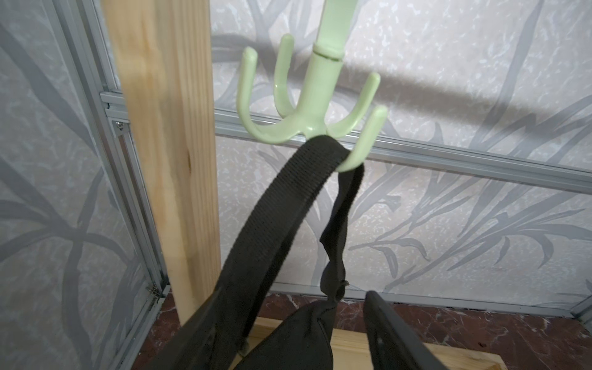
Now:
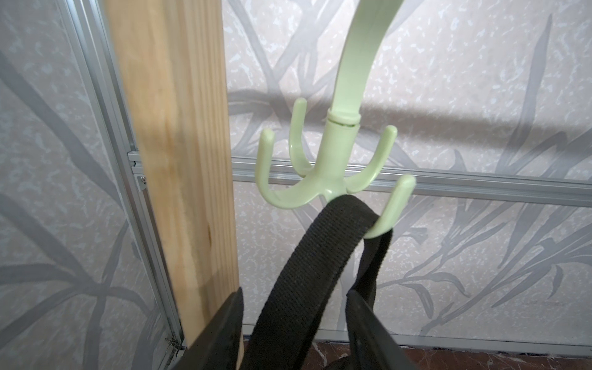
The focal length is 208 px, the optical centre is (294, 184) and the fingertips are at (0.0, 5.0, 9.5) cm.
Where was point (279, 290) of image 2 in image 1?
[255, 215]
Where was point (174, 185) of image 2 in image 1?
[152, 95]
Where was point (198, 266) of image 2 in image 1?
[177, 188]
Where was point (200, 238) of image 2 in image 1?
[179, 159]
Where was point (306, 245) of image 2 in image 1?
[283, 177]
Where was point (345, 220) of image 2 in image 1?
[321, 154]
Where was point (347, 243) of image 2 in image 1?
[321, 172]
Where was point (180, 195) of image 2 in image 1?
[159, 109]
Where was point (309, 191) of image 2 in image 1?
[290, 129]
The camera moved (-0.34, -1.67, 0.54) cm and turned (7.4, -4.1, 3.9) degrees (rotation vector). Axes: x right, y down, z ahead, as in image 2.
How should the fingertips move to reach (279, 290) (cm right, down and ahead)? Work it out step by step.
In image 1: (255, 215)
Lens distortion: small, but non-square pixels can throw off triangulation
Depth ≈ 9.3 cm
Right of the camera ≈ -0.7 cm
Down from the camera ≈ 4.4 cm
From the fingertips = (right, down, depth) - fingertips = (-0.7, 4.4, 9.3) - (0.0, 5.0, 9.5) = (-0.7, -0.6, -0.2) cm
Between the fingers? yes
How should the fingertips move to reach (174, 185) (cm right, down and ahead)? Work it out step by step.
In image 1: (152, 95)
Lens distortion: small, but non-square pixels can throw off triangulation
Depth ≈ 7.7 cm
Right of the camera = (x - centre x) * depth / focal length = (174 - 294) * 7.7 / 208 = -4.4 cm
Down from the camera = (y - centre y) * depth / focal length = (185 - 184) * 7.7 / 208 = 0.0 cm
From the fingertips = (right, down, depth) - fingertips = (-4.4, 0.0, 7.7) - (0.0, 5.0, 9.5) = (-4.4, -5.0, -1.8) cm
Between the fingers? no
